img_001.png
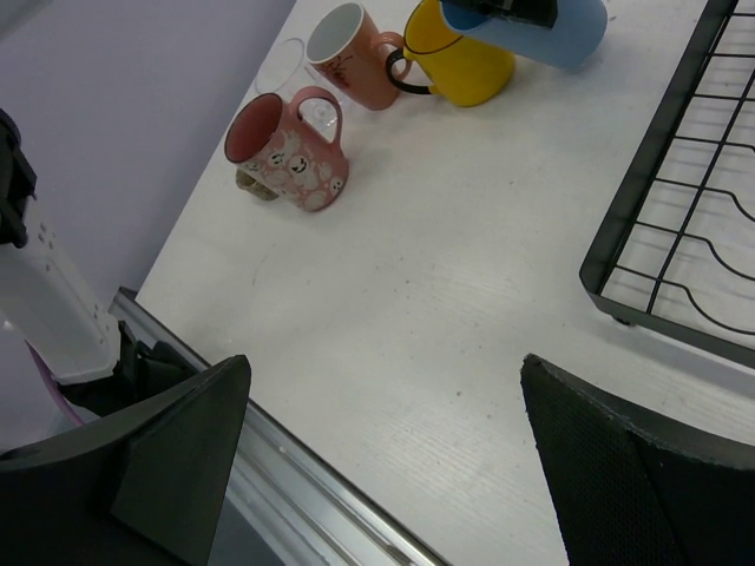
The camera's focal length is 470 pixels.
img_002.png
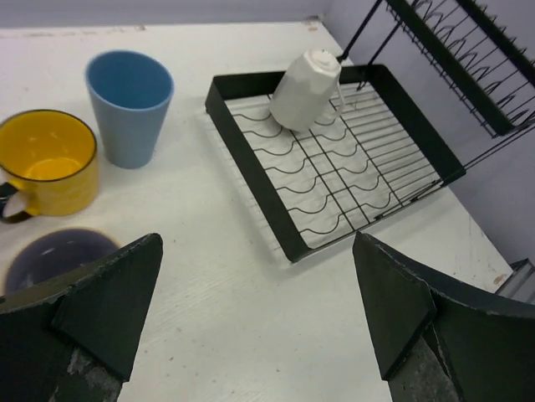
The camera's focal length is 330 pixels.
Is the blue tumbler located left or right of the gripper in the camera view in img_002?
Left
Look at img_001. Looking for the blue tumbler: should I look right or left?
Right
